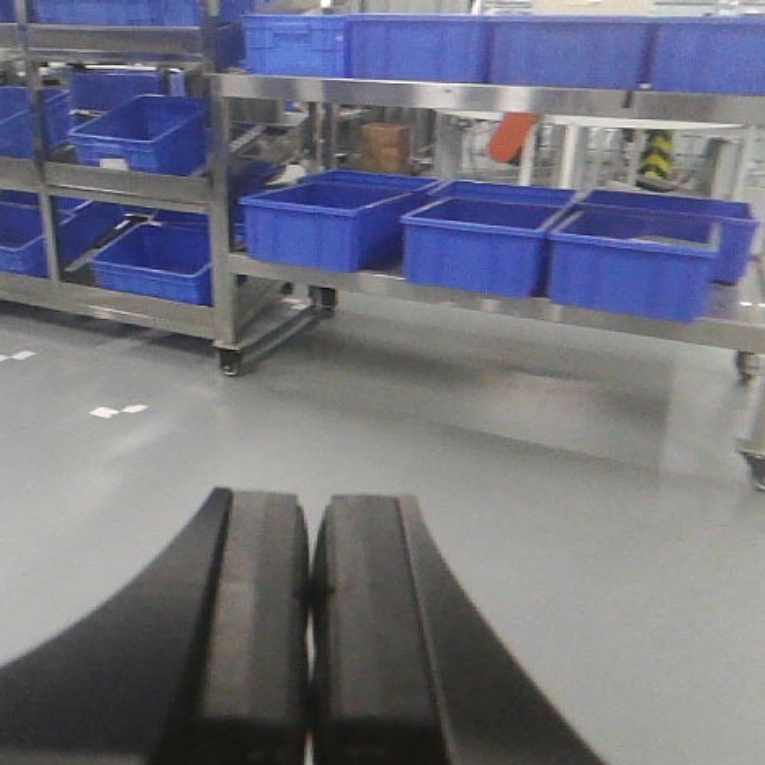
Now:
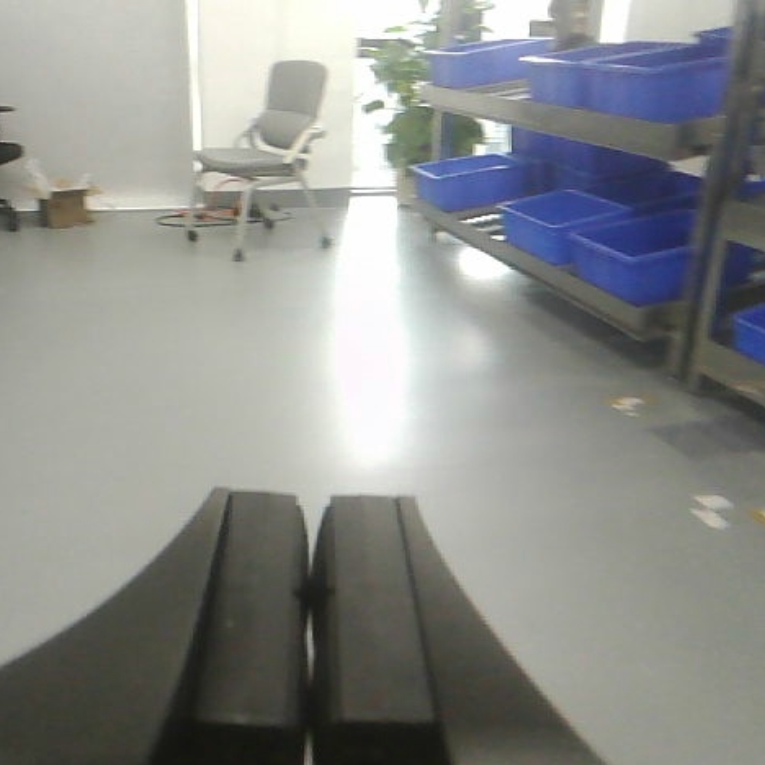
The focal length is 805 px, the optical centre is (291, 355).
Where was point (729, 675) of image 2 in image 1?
[475, 556]
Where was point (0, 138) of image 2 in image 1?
out of view
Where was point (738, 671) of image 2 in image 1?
[481, 551]
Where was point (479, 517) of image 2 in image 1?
[272, 465]
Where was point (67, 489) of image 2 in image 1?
out of view
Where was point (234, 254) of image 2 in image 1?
hidden
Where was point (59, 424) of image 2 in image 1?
out of view
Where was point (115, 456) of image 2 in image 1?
out of view
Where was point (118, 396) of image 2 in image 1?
out of view
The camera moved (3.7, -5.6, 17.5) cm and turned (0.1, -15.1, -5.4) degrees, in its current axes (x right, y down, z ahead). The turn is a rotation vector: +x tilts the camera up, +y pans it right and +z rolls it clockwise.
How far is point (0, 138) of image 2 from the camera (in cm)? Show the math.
Match in image 1: out of view, so can't triangulate
Depth ≈ 448.4 cm
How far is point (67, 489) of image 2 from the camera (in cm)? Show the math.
Match in image 1: out of view, so can't triangulate
Depth ≈ 186.7 cm
